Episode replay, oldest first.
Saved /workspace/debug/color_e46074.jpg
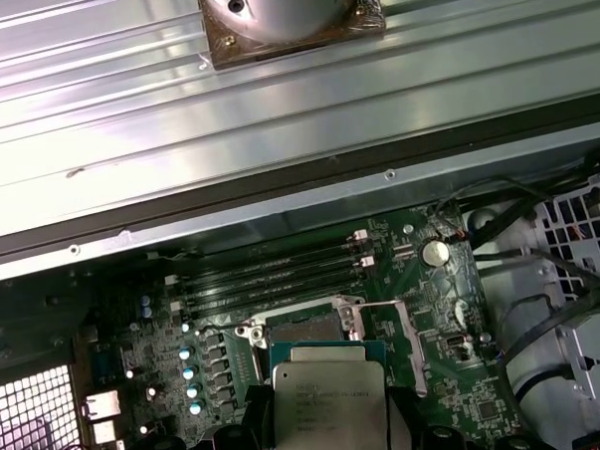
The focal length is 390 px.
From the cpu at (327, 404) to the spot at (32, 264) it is 13.7 cm.
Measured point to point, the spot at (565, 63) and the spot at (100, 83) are 40.5 cm apart.
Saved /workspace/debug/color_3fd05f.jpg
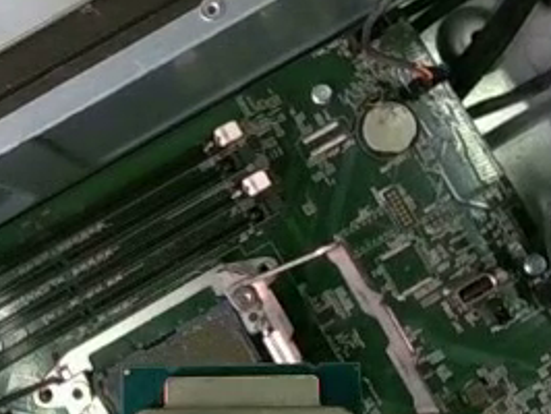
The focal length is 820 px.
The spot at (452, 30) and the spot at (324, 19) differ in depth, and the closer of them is the spot at (324, 19).
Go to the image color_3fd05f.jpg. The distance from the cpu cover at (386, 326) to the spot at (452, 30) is 12.1 cm.
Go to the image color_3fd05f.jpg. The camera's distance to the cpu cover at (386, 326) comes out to 31.3 cm.
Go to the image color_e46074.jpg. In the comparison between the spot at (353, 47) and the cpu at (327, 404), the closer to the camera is the cpu at (327, 404).
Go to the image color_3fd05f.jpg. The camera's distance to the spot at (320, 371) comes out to 15.8 cm.
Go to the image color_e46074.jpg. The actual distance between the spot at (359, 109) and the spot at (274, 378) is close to 25.4 cm.
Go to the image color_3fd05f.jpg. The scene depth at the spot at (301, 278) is 31.2 cm.
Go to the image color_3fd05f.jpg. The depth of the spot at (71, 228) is 30.5 cm.
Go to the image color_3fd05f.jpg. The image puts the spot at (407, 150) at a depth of 31.7 cm.
